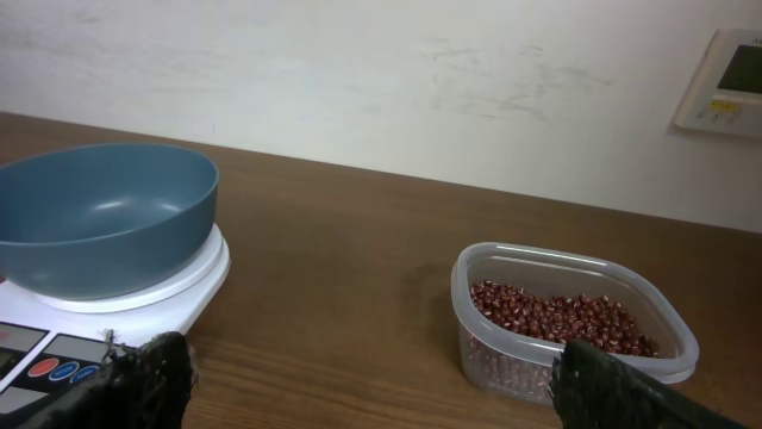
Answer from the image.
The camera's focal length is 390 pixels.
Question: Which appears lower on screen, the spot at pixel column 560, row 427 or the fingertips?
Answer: the spot at pixel column 560, row 427

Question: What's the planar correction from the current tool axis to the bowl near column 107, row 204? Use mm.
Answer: left by 254; down by 69

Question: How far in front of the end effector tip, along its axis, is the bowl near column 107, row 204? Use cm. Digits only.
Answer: 25.5

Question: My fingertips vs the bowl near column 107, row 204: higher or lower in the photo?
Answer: lower

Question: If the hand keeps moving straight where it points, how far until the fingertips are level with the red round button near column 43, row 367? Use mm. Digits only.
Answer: 109

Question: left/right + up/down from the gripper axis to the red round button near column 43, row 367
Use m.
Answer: left by 0.215; down by 0.121

